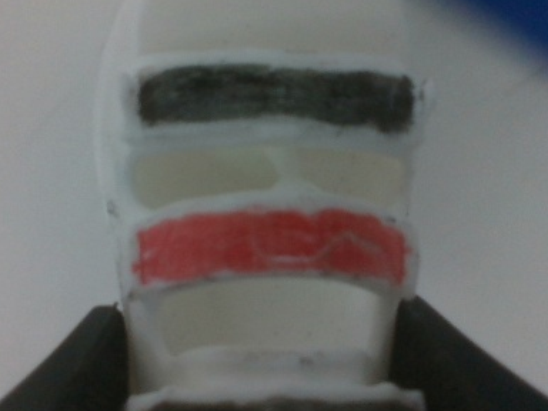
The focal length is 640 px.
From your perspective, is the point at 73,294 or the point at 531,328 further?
the point at 531,328

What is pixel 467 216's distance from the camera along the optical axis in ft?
0.654

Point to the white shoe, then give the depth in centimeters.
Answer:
(267, 114), 8.9 centimeters

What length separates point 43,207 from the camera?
176 millimetres

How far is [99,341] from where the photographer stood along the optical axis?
99mm

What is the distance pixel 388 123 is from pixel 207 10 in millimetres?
31

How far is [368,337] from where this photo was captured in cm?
9.5

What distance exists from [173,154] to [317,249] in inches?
0.95

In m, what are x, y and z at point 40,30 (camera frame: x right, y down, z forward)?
(-0.060, -0.045, 0.164)

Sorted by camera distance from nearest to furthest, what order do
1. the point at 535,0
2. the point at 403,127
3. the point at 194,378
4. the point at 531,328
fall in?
the point at 194,378 < the point at 403,127 < the point at 535,0 < the point at 531,328

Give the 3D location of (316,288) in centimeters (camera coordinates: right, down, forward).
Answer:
(0.6, 1.2, 9.0)

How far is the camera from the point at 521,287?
8.24 inches

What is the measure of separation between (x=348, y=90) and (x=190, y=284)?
1.38 inches

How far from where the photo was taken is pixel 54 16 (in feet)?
0.538

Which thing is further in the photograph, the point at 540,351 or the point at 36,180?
the point at 540,351

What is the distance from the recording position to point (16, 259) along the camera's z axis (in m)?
0.180

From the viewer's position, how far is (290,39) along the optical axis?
0.300 feet

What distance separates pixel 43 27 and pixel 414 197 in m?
0.115
